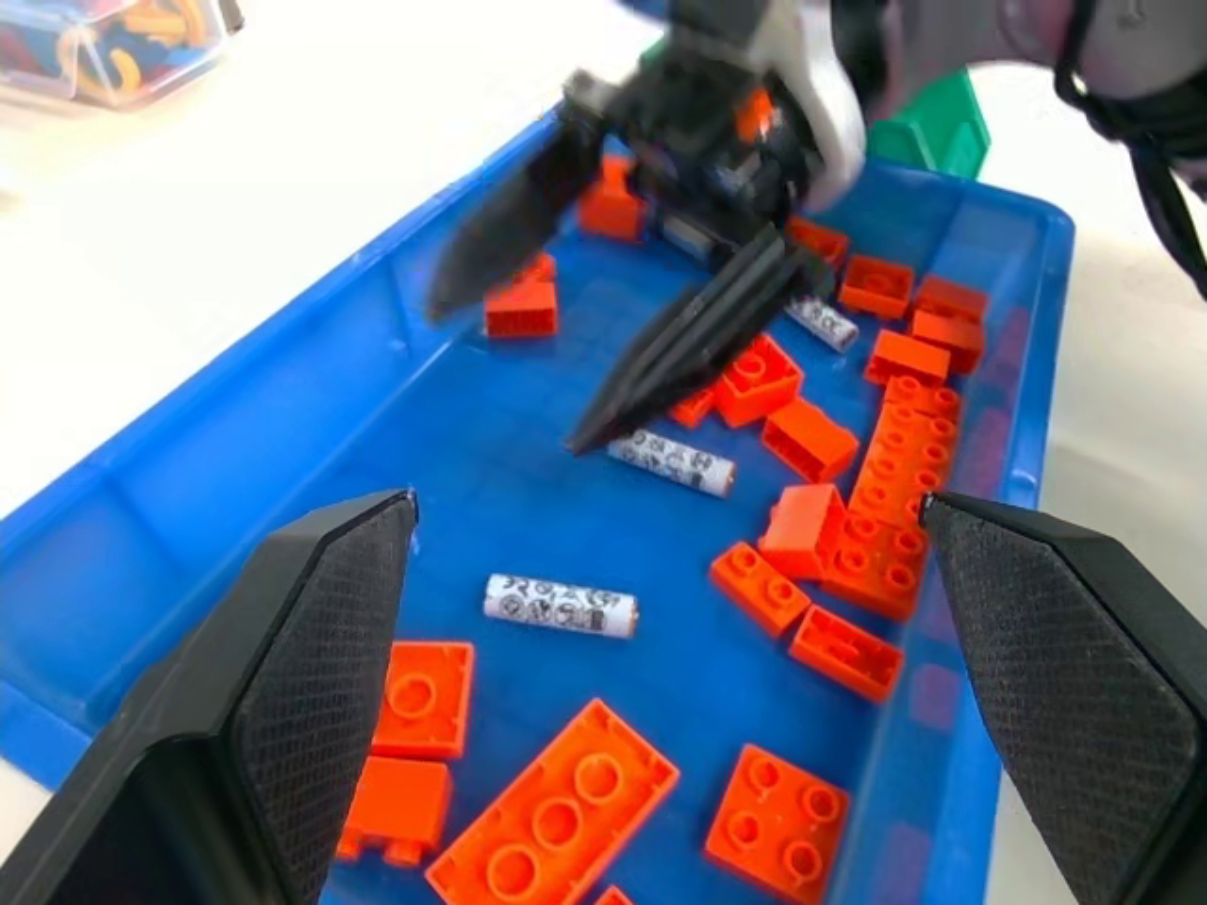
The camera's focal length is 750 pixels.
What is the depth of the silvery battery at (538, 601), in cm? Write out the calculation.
Actual span ≈ 4.7 cm
Opposite edges: (485, 593), (635, 618)
Span in pixels = √((635 − 485)² + (618 − 593)²) = 152 px
Distance = focal length × actual span / span in pixels = 750 × 4.7 / 152 = 23.2 cm
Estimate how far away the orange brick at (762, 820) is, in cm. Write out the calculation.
Actual span ≈ 3.0 cm
Opposite edges: (720, 803), (836, 850)
Span in pixels = √((836 − 720)² + (850 − 803)²) = 125 px
Distance = focal length × actual span / span in pixels = 750 × 3.0 / 125 = 18.0 cm
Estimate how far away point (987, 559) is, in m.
0.087
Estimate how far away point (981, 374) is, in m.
0.294
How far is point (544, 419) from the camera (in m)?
0.294
